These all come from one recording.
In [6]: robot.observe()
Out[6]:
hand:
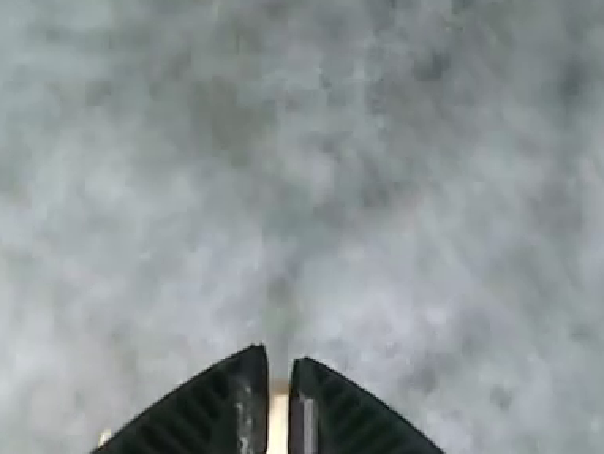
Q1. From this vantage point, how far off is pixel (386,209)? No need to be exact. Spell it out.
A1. One hundred thirty-eight millimetres.

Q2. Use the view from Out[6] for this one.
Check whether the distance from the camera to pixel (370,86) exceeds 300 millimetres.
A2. No.

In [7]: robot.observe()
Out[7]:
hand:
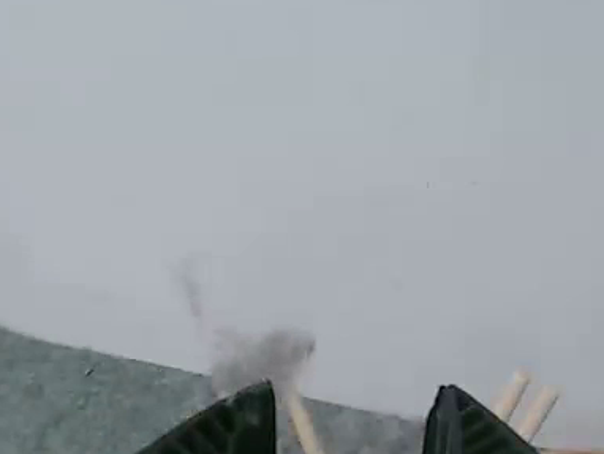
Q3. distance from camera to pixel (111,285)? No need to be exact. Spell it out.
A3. Five hundred eighty-six millimetres.

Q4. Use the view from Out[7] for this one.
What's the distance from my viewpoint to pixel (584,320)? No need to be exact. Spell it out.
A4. Four hundred three millimetres.

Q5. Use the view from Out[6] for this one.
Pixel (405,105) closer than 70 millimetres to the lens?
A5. No.

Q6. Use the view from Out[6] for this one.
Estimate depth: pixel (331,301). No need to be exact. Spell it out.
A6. One hundred forty-seven millimetres.

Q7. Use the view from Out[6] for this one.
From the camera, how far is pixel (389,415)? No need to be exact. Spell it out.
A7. One hundred eleven millimetres.

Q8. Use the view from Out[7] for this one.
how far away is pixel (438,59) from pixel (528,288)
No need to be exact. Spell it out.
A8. One hundred forty-three millimetres.

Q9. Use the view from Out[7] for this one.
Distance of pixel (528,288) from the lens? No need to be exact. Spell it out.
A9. Four hundred nine millimetres.

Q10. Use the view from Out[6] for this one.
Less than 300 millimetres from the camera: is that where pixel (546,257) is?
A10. Yes.

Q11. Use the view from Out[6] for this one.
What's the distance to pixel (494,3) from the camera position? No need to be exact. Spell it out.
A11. One hundred twenty millimetres.

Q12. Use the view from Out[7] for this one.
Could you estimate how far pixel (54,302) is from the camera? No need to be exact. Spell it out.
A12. Six hundred thirty-six millimetres.

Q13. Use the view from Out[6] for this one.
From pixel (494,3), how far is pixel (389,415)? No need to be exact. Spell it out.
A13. Seventy millimetres.

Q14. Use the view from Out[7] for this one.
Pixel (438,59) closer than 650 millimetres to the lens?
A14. Yes.

